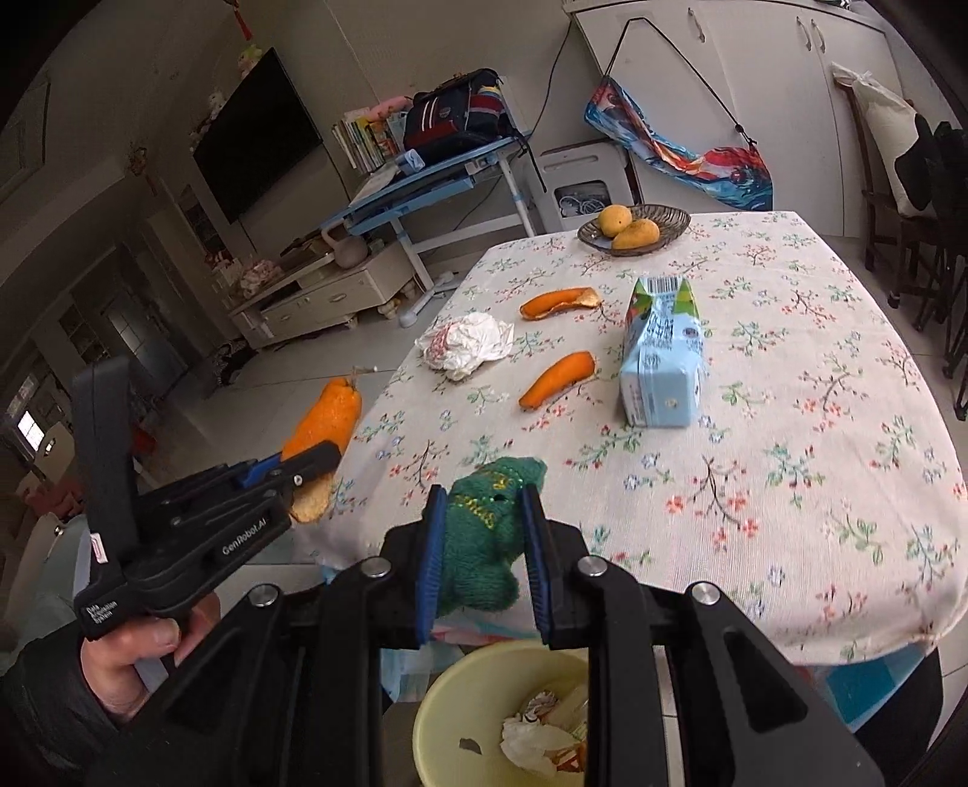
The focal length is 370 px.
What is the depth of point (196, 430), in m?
2.081
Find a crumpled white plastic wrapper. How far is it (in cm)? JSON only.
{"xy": [466, 345], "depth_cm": 32.1}
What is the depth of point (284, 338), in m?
2.198
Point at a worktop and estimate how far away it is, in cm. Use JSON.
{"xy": [787, 485], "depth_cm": 14.7}
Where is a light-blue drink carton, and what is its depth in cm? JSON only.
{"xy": [663, 364], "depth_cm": 18.8}
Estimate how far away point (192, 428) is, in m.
2.173
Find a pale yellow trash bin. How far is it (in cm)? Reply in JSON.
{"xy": [448, 715], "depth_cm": 29.6}
